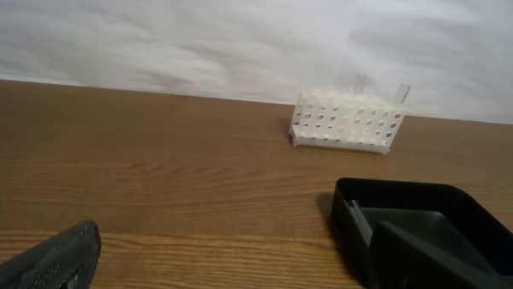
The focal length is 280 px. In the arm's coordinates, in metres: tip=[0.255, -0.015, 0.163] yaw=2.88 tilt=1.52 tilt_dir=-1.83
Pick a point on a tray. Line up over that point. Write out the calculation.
Tray: pixel (410, 189)
Going straight down, the gripper lands: below the picture
Gap right in the picture ~ 0.244 m
Gap up in the picture ~ 0.223 m
Picture right, in the arm's axes = (cos(yaw), sin(yaw)) = (cos(2.88), sin(2.88)) = (-0.966, 0.259)
Picture up, in the arm's axes = (-sin(yaw), cos(yaw)) = (-0.259, -0.966)
Move = gap right * picture right + gap up * picture up = 0.244 * (-0.966, 0.259) + 0.223 * (-0.259, -0.966) = (-0.293, -0.152) m
Goal = tip + move = (0.255, -0.015) + (-0.293, -0.152) = (-0.038, -0.167) m
Distance to move = sqrt((-0.293)**2 + (-0.152)**2) = 0.330 m
Lined up to begin with (within 0.02 m)? 0.330 >= 0.02, so no
